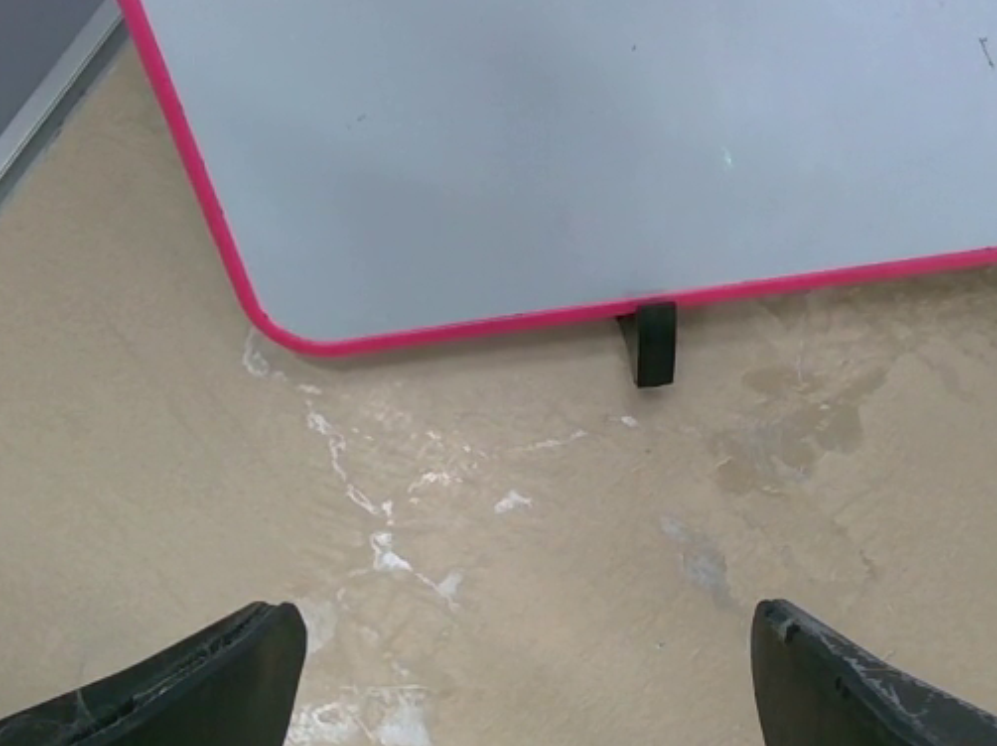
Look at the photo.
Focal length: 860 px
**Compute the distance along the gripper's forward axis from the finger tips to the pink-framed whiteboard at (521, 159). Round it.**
Around 16 cm to go.

